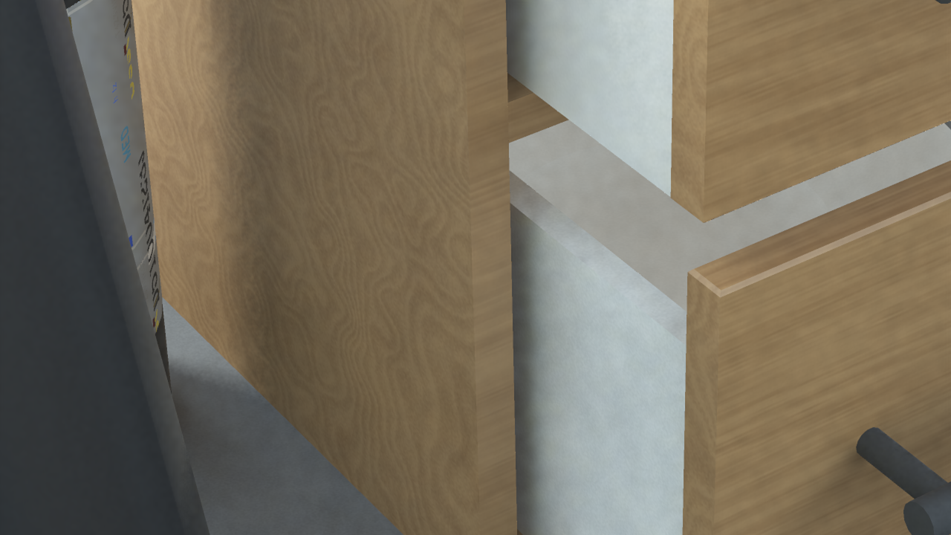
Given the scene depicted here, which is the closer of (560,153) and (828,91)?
(828,91)

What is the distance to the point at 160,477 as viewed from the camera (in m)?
0.439

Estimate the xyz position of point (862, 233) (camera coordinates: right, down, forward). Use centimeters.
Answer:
(8.8, -0.8, 69.9)

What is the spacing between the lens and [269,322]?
2.821 feet

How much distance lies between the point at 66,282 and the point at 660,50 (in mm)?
281

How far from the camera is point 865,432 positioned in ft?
2.409

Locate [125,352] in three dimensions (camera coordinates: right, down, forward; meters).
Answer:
(-0.048, 0.012, 0.426)

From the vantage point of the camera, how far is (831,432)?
2.385 ft

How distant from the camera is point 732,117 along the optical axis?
0.665 m

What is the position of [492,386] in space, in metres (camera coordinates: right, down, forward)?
(0.004, 0.029, 0.765)

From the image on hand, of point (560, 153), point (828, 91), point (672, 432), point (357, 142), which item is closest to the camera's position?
point (828, 91)

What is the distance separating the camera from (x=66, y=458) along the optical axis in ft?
1.382

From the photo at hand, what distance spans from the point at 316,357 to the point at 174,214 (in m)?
0.079

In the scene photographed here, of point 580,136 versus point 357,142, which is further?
point 580,136

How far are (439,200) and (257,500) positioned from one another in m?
0.139

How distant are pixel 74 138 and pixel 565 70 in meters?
0.312

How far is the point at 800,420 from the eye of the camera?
71.8 cm

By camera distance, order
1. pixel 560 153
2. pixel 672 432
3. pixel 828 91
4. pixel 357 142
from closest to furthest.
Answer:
pixel 828 91
pixel 672 432
pixel 357 142
pixel 560 153

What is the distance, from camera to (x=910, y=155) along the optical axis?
920 mm

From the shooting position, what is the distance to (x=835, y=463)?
734mm

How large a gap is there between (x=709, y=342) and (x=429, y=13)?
0.332 feet

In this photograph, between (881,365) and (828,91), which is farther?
(881,365)

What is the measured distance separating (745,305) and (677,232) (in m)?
0.226
